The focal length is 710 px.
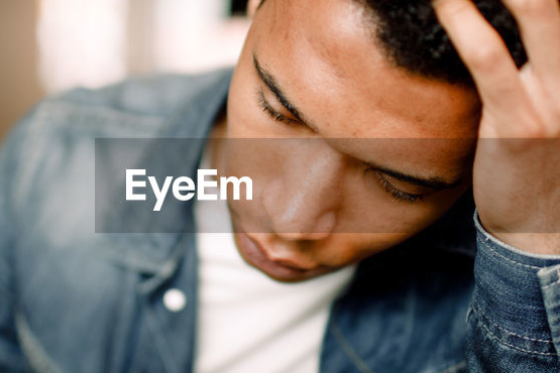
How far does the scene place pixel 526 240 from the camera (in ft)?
1.33

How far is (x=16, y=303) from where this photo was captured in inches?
26.1

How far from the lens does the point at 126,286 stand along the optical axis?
0.63m

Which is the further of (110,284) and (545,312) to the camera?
(110,284)

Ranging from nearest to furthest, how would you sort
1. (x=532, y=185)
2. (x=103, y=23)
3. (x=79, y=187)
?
(x=532, y=185) < (x=79, y=187) < (x=103, y=23)

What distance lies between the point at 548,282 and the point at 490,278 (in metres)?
0.03

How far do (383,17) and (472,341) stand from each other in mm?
207

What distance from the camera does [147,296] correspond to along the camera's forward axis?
2.04 ft

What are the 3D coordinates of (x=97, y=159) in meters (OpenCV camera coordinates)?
(-0.16, -0.02, 0.60)

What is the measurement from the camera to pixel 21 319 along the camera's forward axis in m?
0.66

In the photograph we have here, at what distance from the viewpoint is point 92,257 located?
0.62 meters

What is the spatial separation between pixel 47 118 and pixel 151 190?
6.3 inches

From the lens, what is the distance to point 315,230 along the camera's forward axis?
502mm

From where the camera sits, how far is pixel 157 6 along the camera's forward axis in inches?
171

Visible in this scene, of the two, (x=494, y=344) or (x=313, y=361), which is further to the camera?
(x=313, y=361)

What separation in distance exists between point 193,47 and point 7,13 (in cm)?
227

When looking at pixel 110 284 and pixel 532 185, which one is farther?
pixel 110 284

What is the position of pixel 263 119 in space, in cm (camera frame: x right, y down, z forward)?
(-1, -5, 48)

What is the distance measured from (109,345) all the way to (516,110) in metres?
0.43

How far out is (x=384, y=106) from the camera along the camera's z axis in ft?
1.37

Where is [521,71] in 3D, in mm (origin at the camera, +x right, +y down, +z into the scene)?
(129, -62, 376)

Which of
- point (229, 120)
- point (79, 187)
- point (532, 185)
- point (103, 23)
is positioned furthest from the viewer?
point (103, 23)

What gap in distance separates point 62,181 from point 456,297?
1.16 feet
